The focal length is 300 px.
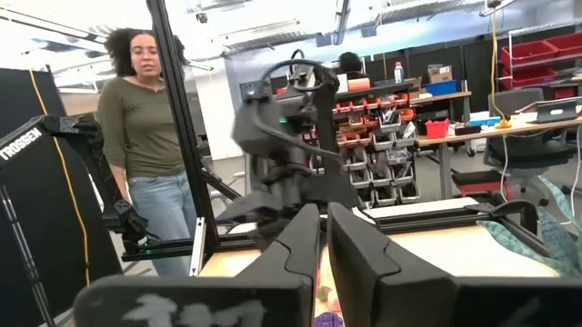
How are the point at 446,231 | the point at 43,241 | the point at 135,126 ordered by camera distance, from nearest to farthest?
1. the point at 446,231
2. the point at 135,126
3. the point at 43,241

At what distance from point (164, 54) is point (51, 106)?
2004mm

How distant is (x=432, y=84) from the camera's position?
12.002ft

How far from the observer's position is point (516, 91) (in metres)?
2.362

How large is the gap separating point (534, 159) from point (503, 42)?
2099 millimetres

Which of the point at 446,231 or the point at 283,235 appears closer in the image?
the point at 283,235

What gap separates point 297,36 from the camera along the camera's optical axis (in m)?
4.563

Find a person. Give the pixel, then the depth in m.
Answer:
(149, 127), 1.183 m

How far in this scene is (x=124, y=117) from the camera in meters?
1.152

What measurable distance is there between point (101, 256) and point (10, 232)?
23.69 inches

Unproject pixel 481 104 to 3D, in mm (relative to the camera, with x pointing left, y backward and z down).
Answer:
(-2373, -3653, -748)

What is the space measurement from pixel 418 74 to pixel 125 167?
3.593m

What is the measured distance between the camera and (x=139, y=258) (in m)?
0.808

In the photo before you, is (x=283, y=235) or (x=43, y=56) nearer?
(x=283, y=235)

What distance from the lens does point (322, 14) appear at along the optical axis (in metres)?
4.122

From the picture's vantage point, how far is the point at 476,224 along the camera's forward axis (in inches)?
27.22

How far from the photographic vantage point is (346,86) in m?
2.080

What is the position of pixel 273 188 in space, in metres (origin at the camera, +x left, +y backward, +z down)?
(0.023, -0.362, 0.029)
